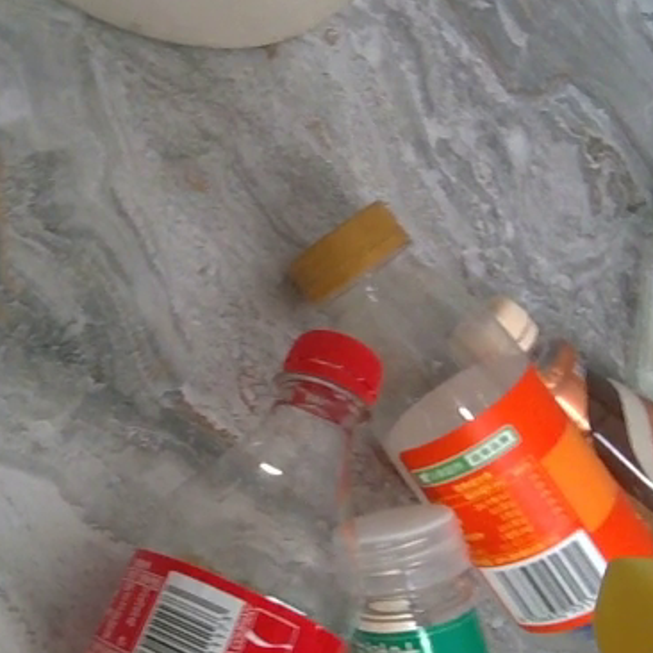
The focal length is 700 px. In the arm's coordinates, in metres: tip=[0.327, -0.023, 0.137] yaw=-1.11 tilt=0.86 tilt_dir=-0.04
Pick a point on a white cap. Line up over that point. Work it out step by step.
White cap: pixel (509, 314)
Where the gripper would land: (39, 562)
Error right in the picture ~ 0.161 m
Error up in the picture ~ 0.089 m
Picture right, in the arm's axes = (cos(yaw), sin(yaw)) = (cos(-1.11), sin(-1.11)) = (0.445, -0.896)
Picture up, in the arm's axes = (-sin(yaw), cos(yaw)) = (0.896, 0.445)
Move = error right * picture right + error up * picture up = 0.161 * (0.445, -0.896) + 0.089 * (0.896, 0.445) = (0.151, -0.105) m
Goal = tip + move = (0.327, -0.023) + (0.151, -0.105) = (0.478, -0.128) m
Length of the move = sqrt(0.151**2 + (-0.105)**2) = 0.184 m
Lined up to begin with (within 0.02 m)? 0.184 >= 0.02, so no
